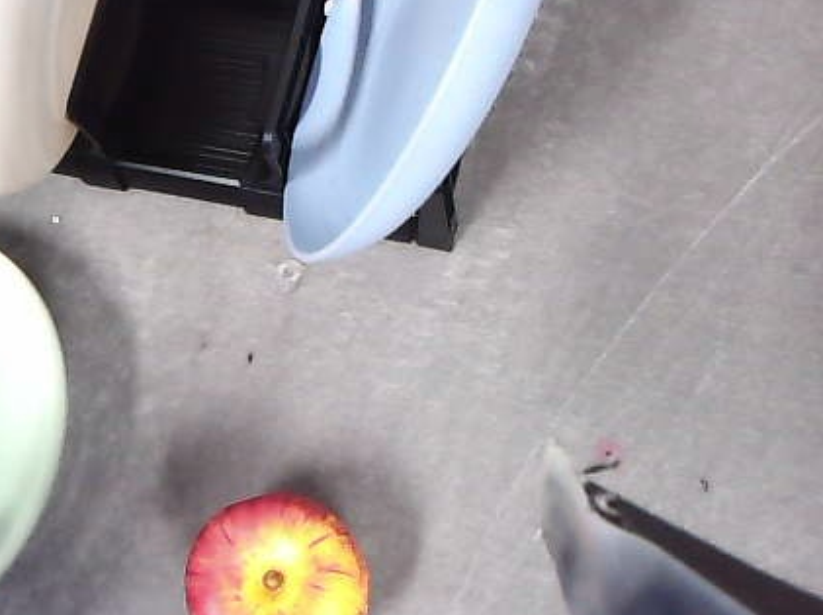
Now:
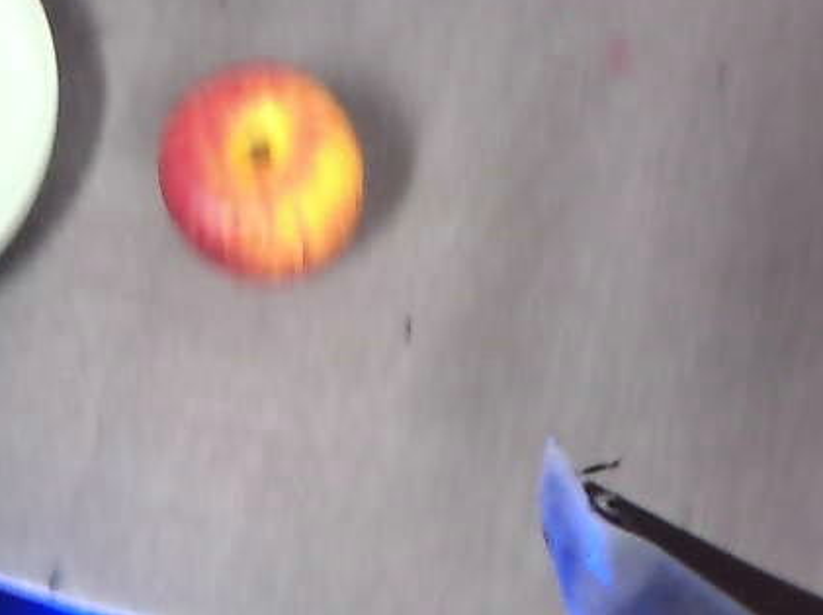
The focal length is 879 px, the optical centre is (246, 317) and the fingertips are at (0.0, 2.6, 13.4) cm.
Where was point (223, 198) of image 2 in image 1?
out of view
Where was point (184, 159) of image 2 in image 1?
[207, 585]
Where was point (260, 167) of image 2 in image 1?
[274, 593]
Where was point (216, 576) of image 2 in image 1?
out of view
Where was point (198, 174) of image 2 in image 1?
[219, 601]
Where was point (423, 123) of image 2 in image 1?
[428, 508]
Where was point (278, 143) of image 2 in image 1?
[290, 575]
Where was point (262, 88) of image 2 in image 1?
[276, 528]
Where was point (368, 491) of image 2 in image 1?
out of view
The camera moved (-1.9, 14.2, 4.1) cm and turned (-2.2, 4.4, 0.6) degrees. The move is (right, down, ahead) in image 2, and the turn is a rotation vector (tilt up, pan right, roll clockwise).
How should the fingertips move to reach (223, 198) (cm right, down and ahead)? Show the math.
Match in image 1: out of view, so can't triangulate
Estimated depth ≈ 28.7 cm
Right of the camera = (x - centre x) · depth / focal length = (223 - 246) · 28.7 / 879 = -0.8 cm
Down from the camera = (y - centre y) · depth / focal length = (198 - 317) · 28.7 / 879 = -3.9 cm
Offset = (right, down, depth) - fingertips = (-0.8, -3.9, 28.7) - (0.0, 2.6, 13.4) = (-0.8, -6.5, 15.3) cm
Would closing now pinch that exact spot? no
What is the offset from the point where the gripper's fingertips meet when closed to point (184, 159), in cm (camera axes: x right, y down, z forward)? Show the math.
Match in image 1: (207, 585)
Lens distortion: small
Without the rotation = (207, 585) rotated by (2.2, -4.4, -0.6) degrees = (142, 551)
Parallax in y = 551 - 159 = 392 px
Pixels from centre = 551 - 317 = 234 px
Depth = (focal length · move down - pixels from centre · move ahead) / parallax = (879 · 14.2 - 234 · 4.1) / 392 = (12481.8 - 959.4) / 392 = 11522.4 / 392 = 29.4 cm
Right of the camera = (x - centre x) · depth / focal length = (184 - 246) · 29.4 / 879 = -2.1 cm
Down from the camera = (y - centre y) · depth / focal length = (159 - 317) · 29.4 / 879 = -5.3 cm
Offset = (right, down, depth) - fingertips = (-2.1, -5.3, 29.4) - (0.0, 2.6, 13.4) = (-2.1, -7.9, 16.0) cm
Would closing now pinch that exact spot? no
